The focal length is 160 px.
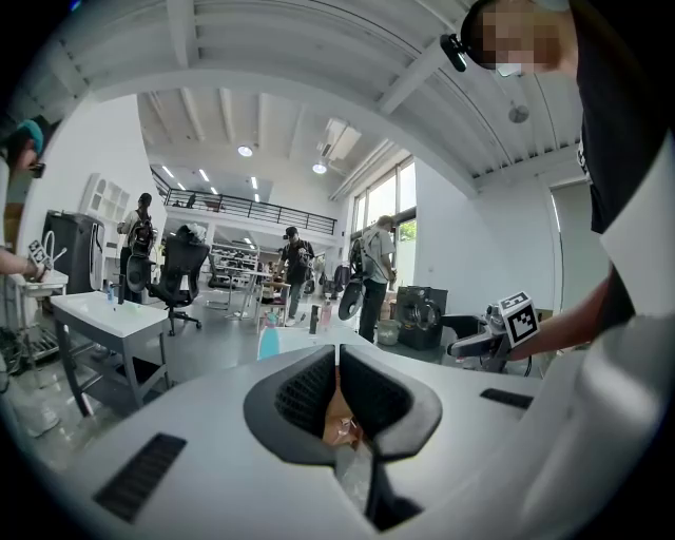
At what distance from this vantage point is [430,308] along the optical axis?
1.849 meters

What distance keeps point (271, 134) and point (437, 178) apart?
20.715 feet

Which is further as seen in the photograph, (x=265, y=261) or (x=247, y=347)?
(x=265, y=261)

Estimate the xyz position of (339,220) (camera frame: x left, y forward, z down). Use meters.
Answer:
(-0.111, 7.389, -2.240)

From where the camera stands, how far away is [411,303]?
94.25 inches

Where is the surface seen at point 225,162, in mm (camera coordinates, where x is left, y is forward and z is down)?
(5042, 5577, -4766)

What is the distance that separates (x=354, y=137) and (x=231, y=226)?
5706 mm

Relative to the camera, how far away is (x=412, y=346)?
2.064 m

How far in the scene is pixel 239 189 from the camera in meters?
7.504

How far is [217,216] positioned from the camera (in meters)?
5.511

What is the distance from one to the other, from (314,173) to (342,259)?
14.624 ft

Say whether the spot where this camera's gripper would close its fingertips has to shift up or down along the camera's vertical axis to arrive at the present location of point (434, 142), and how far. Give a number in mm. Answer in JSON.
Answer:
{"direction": "up", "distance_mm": 1676}

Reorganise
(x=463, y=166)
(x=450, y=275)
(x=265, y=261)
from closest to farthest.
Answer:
1. (x=463, y=166)
2. (x=450, y=275)
3. (x=265, y=261)

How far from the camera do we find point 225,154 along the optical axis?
545.8 centimetres

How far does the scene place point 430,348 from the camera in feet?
6.716

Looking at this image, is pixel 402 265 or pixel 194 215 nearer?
pixel 402 265

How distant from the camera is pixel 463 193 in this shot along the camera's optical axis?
215.2 cm

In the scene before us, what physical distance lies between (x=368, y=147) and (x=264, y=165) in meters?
4.663

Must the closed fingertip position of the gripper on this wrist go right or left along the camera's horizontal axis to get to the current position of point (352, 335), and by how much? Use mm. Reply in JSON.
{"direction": "right", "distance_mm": 101}

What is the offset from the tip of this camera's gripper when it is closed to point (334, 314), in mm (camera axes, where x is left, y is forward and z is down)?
(55, 3740, 1106)

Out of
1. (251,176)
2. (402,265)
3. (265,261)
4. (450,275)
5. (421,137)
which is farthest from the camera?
(265,261)

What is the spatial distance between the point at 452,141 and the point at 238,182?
9.052 meters

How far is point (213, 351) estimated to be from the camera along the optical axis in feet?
4.023

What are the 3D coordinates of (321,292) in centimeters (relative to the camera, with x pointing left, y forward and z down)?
(65.1, 658.5, 103.1)

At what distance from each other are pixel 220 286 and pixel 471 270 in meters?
4.378

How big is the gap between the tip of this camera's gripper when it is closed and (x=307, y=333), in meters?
0.937

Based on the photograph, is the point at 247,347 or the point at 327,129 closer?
the point at 247,347
